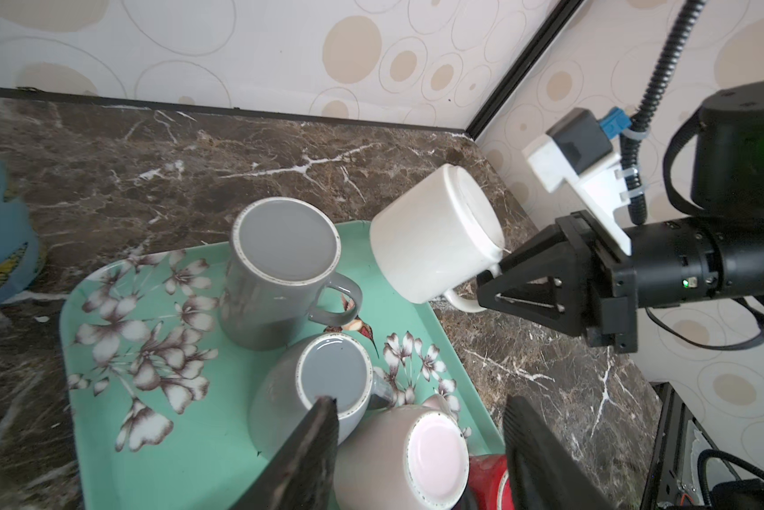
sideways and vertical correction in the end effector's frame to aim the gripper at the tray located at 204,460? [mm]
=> 158 mm left and 144 mm down.
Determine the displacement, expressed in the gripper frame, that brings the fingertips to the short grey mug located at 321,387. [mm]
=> 63 mm left, 76 mm down and 69 mm forward.
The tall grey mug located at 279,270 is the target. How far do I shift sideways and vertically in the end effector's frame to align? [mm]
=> 97 mm left and 21 mm down.
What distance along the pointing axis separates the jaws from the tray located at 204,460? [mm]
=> 65 mm.
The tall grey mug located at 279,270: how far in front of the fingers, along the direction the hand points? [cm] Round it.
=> 11 cm.
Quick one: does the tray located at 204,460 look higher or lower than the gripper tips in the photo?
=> Lower.
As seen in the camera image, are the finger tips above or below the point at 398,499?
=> Above.
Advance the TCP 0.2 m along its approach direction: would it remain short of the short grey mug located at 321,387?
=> No.
